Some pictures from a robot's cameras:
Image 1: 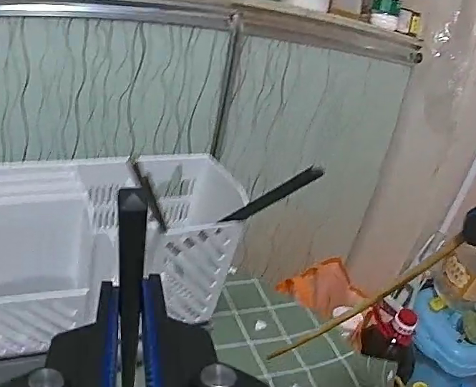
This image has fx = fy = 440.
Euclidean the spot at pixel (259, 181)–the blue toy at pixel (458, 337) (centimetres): 57.6
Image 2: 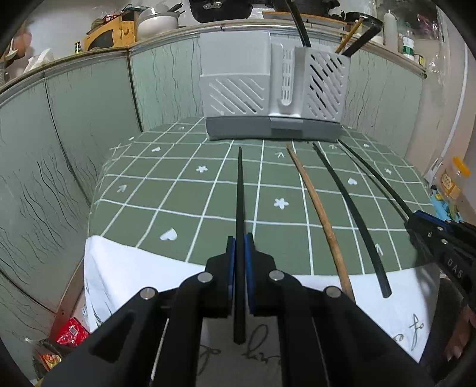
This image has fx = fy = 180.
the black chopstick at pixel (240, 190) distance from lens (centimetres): 18.9
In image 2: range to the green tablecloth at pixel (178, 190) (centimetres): 19.6
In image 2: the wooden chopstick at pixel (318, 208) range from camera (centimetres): 16.7
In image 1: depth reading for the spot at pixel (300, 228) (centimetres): 98.5
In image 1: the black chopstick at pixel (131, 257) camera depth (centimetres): 10.6
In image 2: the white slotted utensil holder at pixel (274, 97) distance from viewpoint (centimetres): 25.0
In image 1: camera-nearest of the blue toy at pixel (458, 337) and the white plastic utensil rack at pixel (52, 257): white plastic utensil rack
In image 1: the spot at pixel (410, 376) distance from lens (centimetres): 80.5
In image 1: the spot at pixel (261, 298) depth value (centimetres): 54.9
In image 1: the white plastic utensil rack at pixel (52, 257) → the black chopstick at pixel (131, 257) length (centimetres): 23.7
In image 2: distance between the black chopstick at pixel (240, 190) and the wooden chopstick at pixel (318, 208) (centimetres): 8.2
